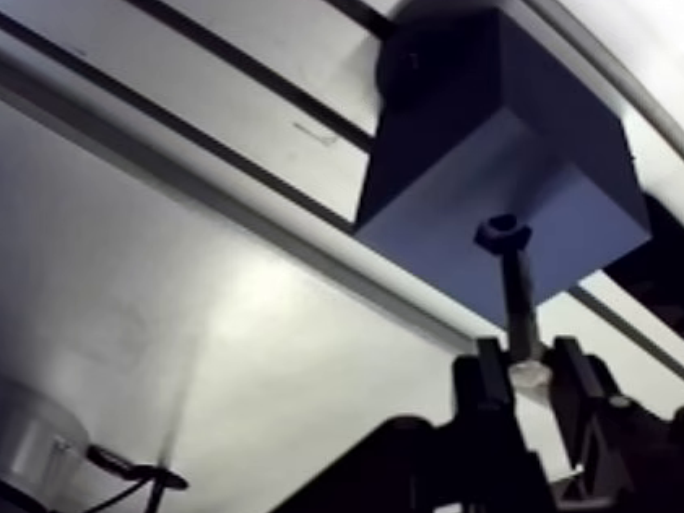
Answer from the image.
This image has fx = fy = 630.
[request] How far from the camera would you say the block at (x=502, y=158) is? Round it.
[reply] Approx. 18 centimeters
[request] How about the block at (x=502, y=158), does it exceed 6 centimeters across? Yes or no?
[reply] Yes
